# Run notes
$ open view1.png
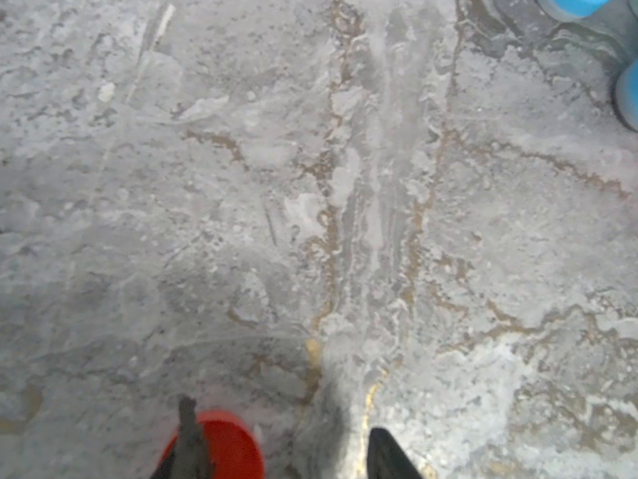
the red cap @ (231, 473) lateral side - Left
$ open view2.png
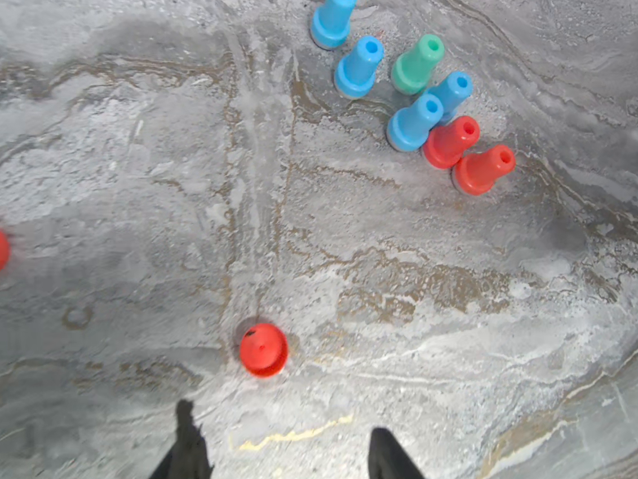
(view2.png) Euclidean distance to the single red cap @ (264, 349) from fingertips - 0.11 m
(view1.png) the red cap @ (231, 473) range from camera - 0.09 m
